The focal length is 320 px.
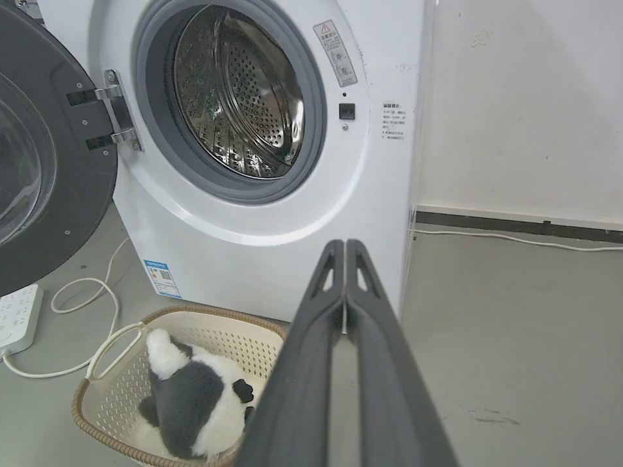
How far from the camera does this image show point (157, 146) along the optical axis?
1.972ft

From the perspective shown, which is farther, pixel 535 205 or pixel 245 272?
pixel 535 205

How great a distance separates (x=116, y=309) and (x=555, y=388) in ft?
3.301

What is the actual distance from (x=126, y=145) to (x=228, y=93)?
0.835 ft

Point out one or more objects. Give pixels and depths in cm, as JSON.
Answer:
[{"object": "door", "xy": [2, 155], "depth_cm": 48.0}]

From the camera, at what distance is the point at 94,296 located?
2.986ft

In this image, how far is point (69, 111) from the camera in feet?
1.687

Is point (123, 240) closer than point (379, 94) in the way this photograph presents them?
No

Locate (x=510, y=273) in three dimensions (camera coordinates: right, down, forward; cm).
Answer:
(53.9, 10.8, 82.2)

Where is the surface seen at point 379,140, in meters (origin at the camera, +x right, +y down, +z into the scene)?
(0.093, -0.127, 0.425)

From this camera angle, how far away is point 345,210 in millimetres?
504

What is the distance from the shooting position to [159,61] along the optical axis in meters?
0.544

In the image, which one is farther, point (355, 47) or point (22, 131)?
point (22, 131)

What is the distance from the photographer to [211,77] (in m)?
0.679

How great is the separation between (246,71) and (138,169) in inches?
13.78

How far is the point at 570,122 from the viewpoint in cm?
76.0

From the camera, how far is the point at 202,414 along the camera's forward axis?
48.0 cm

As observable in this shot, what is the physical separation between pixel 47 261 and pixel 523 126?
1100 mm
